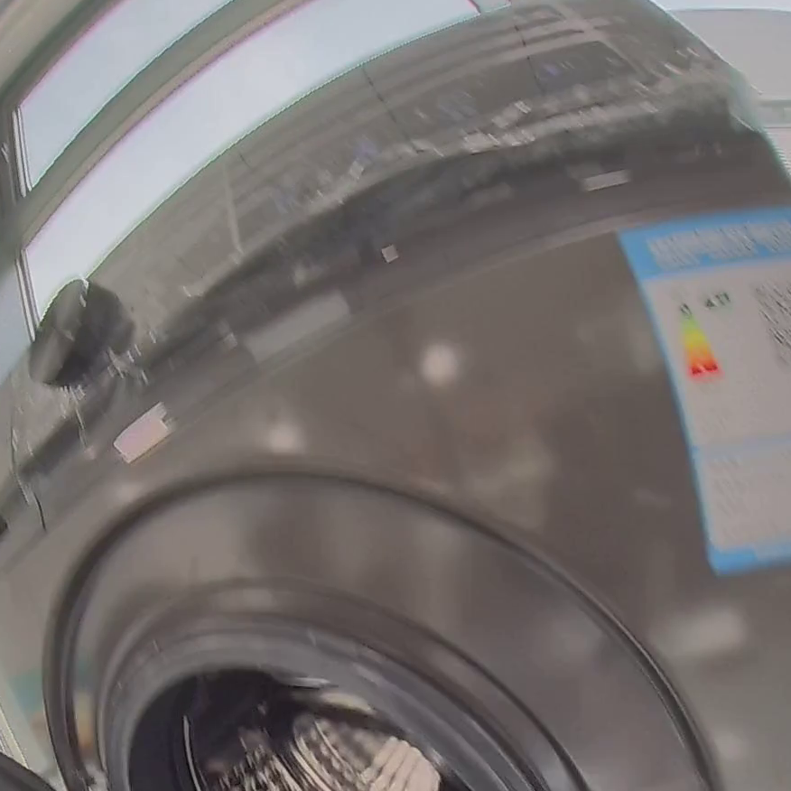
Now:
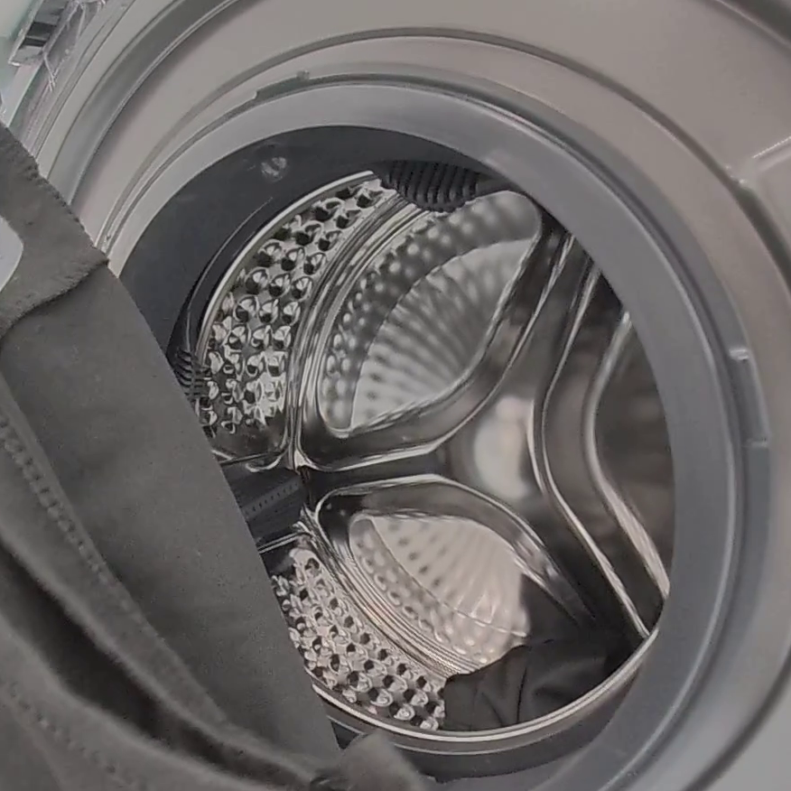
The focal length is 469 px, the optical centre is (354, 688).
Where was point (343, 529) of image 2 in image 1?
[290, 729]
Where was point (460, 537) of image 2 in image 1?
[391, 752]
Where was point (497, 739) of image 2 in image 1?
out of view
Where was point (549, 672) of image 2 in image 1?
out of view
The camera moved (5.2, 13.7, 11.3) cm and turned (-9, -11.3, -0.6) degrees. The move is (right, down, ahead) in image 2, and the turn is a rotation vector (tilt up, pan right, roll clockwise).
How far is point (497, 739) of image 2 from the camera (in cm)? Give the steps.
Same point in image 1: out of view, so can't triangulate
Depth by eye ≈ 24.9 cm
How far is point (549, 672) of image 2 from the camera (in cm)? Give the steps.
Same point in image 1: out of view, so can't triangulate
Depth by eye ≈ 31.0 cm
